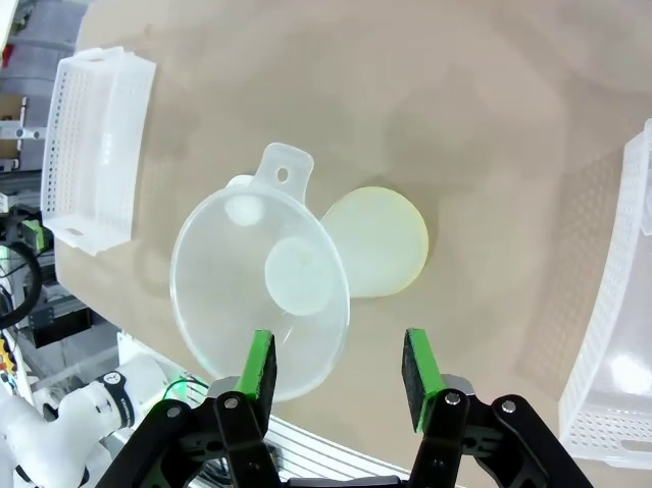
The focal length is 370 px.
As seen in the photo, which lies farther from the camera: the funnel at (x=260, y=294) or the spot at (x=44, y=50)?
The farther one is the spot at (x=44, y=50).
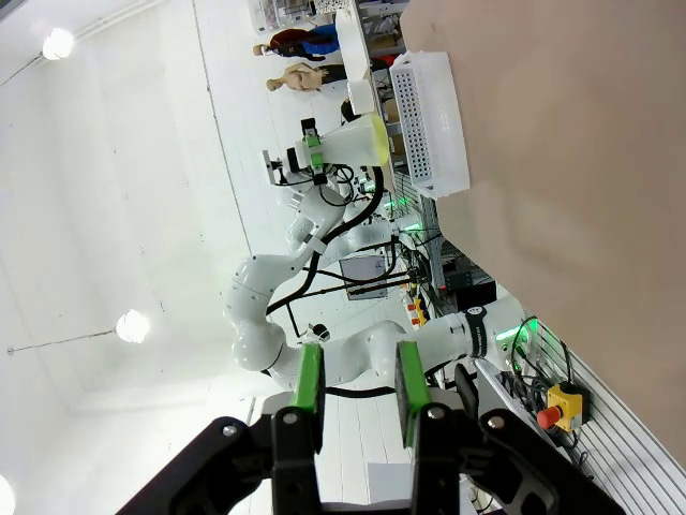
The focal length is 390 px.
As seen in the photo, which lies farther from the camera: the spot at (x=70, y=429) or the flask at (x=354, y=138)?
The farther one is the spot at (x=70, y=429).
